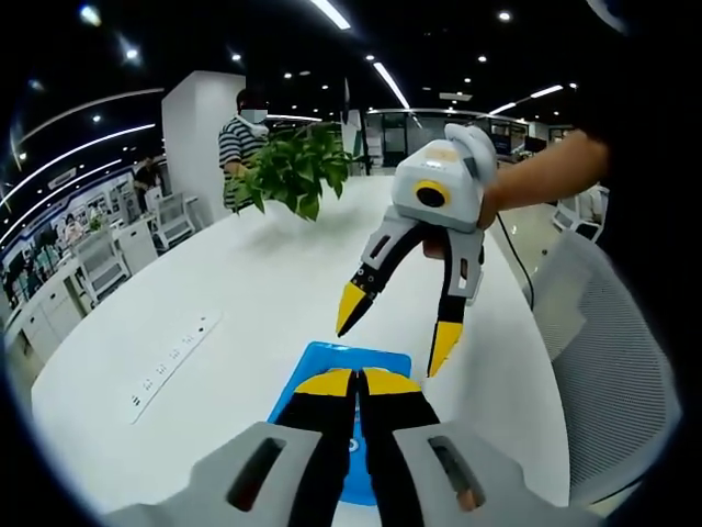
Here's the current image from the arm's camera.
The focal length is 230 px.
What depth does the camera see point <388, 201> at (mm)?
Approximately 1020 mm.

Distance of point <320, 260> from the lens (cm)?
Approximately 56.3 cm.

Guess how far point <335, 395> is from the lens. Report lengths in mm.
Approximately 82 mm.

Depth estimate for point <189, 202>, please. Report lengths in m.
Approximately 2.195 m.

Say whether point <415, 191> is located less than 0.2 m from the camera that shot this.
Yep.

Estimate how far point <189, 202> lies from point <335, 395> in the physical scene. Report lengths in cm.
Approximately 302.4 cm.

